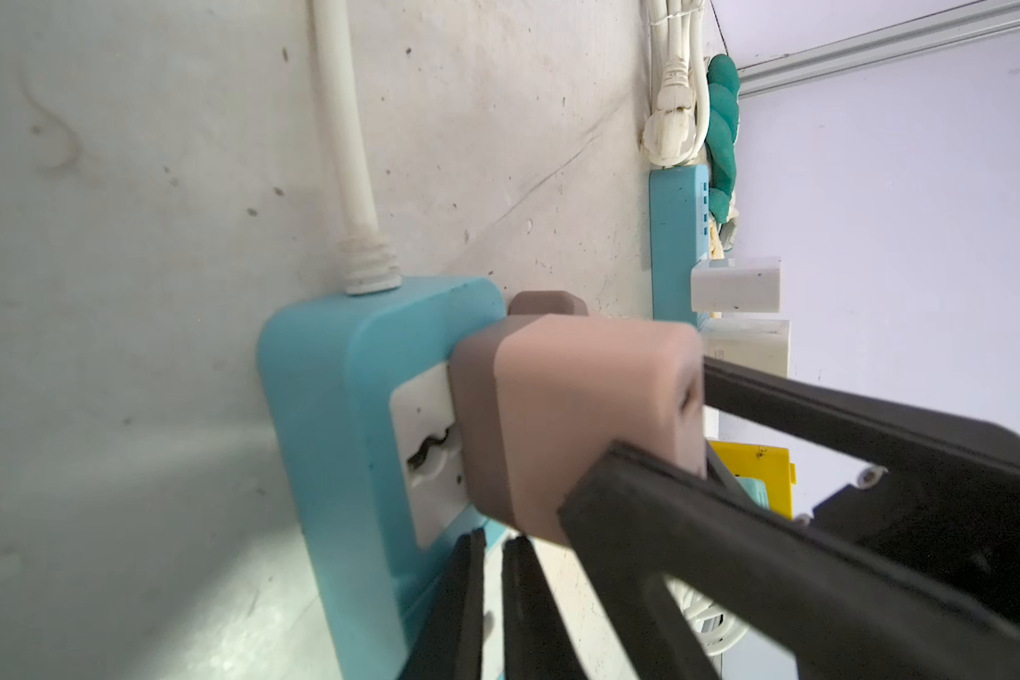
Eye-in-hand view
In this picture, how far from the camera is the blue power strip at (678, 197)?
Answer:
11.8 inches
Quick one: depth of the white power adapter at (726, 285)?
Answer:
10.7 inches
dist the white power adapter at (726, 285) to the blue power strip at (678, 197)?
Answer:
2.7 inches
